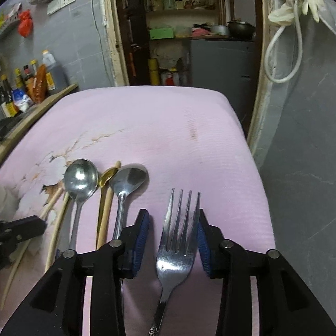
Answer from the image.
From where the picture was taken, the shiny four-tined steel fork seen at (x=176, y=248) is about 10.7 centimeters away.
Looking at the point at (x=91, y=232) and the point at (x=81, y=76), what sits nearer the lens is the point at (x=91, y=232).
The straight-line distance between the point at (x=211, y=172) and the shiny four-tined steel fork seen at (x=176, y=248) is 8.3 centimeters.
